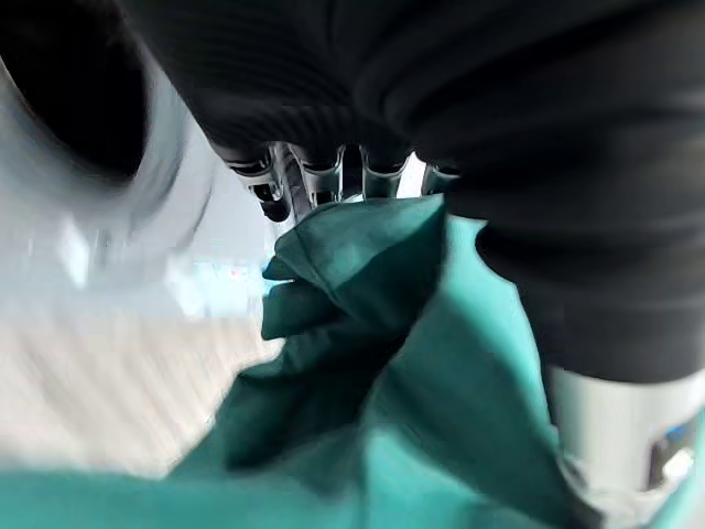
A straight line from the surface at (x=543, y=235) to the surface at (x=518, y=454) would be 67 mm long.
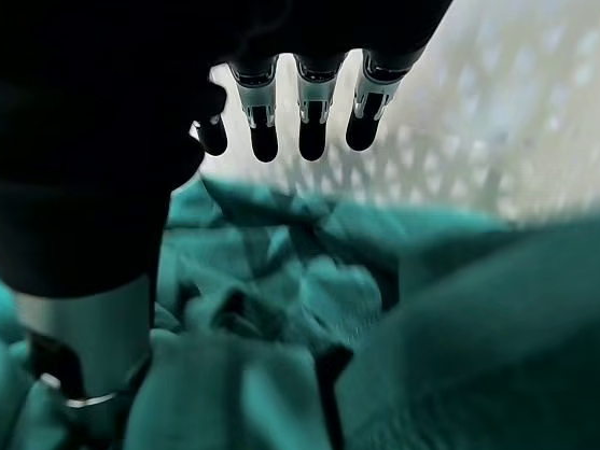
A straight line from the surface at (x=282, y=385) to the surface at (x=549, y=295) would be 61 mm long.
